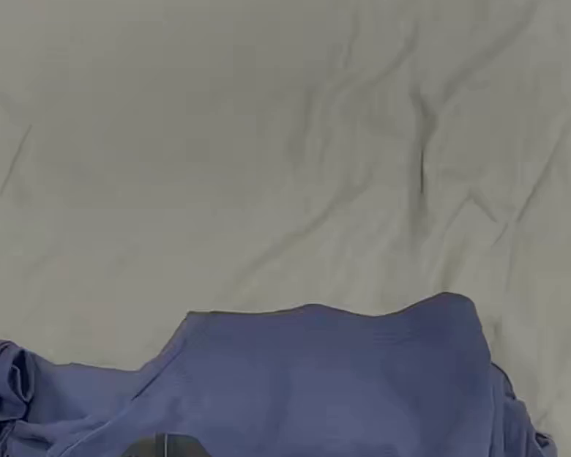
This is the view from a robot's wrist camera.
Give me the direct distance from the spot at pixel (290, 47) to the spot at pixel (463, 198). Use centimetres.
approx. 20.7cm
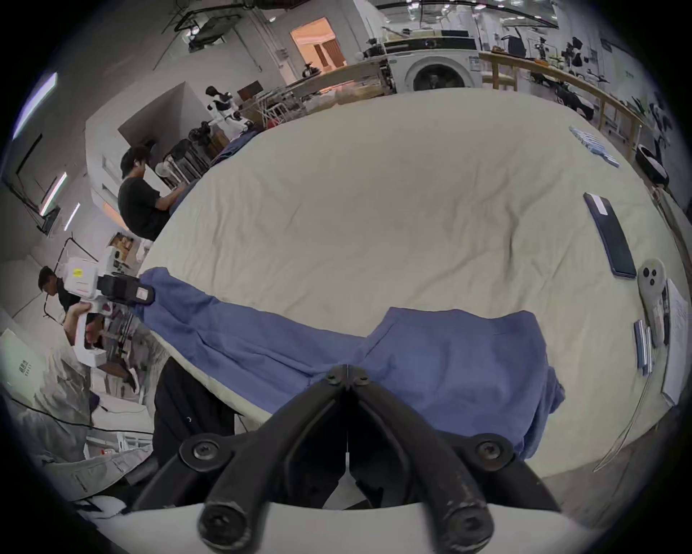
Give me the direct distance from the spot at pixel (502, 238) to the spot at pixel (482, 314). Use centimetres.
approx. 11.0cm
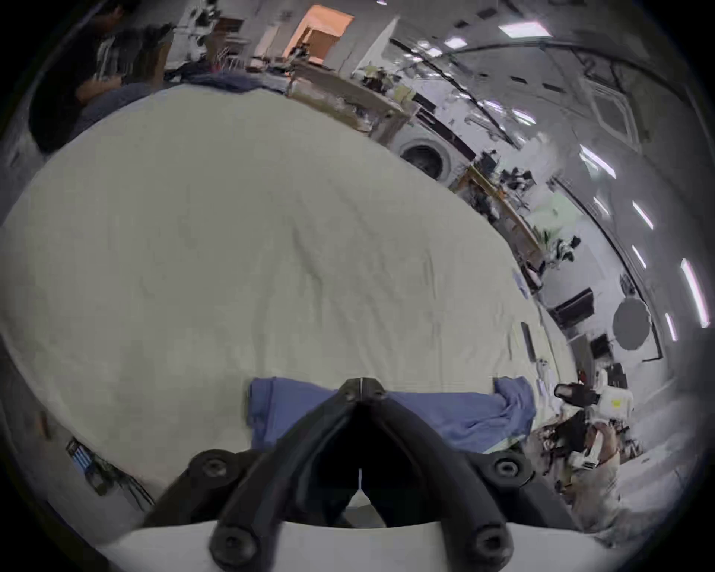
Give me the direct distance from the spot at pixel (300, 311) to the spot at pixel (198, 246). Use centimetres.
approx. 14.9cm
